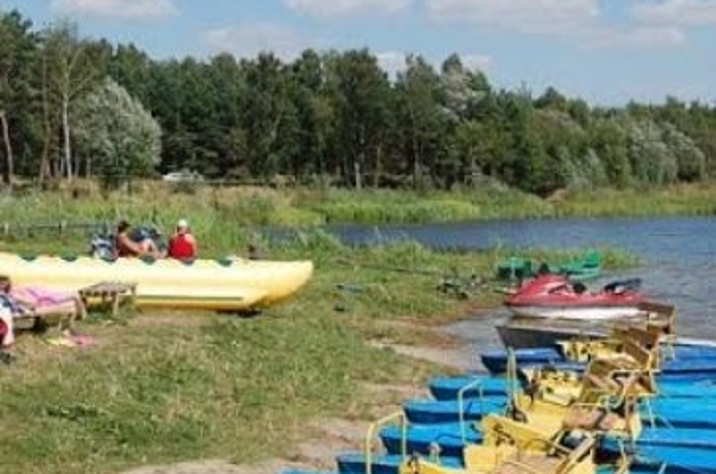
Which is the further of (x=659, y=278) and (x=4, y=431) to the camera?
(x=659, y=278)

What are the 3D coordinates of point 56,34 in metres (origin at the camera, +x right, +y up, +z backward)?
(-19.67, 13.20, -79.42)

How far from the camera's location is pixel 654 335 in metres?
18.6

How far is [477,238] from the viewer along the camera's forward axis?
62373 mm

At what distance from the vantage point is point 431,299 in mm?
31521

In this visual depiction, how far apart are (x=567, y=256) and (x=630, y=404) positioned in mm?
31257

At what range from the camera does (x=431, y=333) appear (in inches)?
1067

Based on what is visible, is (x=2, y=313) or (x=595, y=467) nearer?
(x=595, y=467)

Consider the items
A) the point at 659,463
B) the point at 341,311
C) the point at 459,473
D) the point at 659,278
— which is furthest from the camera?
the point at 659,278

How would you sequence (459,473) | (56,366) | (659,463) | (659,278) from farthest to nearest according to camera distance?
(659,278) > (56,366) > (659,463) > (459,473)

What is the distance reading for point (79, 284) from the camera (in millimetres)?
20766

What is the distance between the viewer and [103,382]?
15.4 m

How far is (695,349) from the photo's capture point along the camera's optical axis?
2238 cm

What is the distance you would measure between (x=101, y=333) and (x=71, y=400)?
4.23 metres

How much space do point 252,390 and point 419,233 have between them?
5077 centimetres

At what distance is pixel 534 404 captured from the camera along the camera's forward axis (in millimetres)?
14055

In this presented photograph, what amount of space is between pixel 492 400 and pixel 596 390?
60.2 inches

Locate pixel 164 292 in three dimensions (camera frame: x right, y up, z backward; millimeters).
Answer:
(-3362, -955, -21226)

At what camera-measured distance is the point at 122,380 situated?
15.7 meters

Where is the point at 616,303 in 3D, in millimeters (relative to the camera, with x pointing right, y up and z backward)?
(5740, -1483, -27187)

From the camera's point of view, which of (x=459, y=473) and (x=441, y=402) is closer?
(x=459, y=473)

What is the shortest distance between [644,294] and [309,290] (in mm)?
13298

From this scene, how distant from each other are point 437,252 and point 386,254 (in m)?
5.37
